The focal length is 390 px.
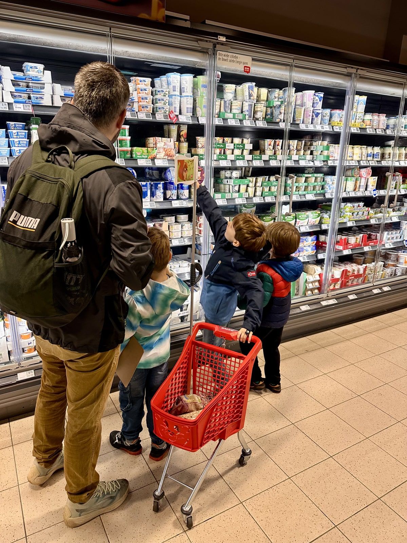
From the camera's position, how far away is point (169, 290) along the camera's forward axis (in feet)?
5.97

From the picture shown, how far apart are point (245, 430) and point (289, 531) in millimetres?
679

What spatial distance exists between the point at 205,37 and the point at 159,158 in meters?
0.81

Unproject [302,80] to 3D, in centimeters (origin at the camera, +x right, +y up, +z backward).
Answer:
(82, 158, -320)

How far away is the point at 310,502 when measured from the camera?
188 centimetres

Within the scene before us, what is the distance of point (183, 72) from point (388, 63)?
207 centimetres

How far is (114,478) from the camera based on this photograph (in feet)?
6.53

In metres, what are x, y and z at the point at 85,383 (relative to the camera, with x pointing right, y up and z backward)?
(-0.47, -0.45, -1.54)

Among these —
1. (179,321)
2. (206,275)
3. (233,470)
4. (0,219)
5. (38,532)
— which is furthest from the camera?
(179,321)

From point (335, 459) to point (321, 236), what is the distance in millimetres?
2384

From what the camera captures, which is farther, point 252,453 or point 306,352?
point 306,352

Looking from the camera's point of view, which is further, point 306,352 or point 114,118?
point 306,352

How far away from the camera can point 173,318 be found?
3.04m

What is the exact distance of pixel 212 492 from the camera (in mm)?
1915

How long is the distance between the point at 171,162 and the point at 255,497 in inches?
82.5

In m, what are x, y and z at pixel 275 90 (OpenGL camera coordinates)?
(0.59, 1.47, -3.15)

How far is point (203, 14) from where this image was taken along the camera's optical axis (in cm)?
336

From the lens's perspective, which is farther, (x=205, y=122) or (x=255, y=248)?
(x=205, y=122)

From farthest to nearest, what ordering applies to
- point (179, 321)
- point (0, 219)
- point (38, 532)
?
point (179, 321) → point (38, 532) → point (0, 219)

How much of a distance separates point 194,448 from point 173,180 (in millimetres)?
1873

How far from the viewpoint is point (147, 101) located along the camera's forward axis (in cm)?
258

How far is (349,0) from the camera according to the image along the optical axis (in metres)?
4.30

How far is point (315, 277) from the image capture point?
154 inches
